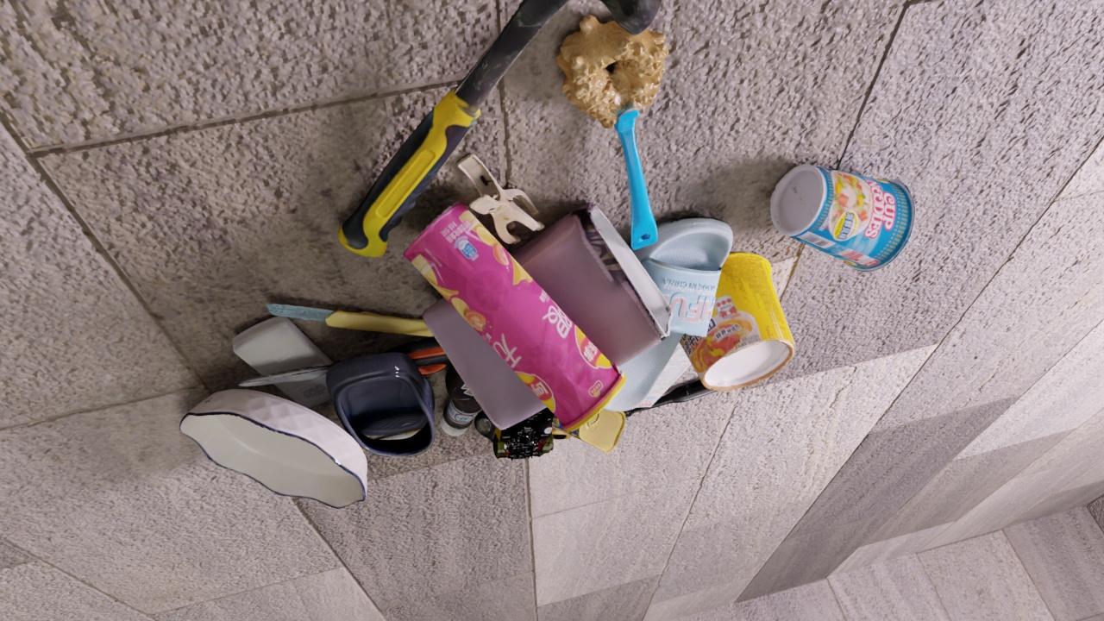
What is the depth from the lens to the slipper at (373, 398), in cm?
85.9
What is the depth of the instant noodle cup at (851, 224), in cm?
78.1
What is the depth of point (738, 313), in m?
0.841
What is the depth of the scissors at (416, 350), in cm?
80.5
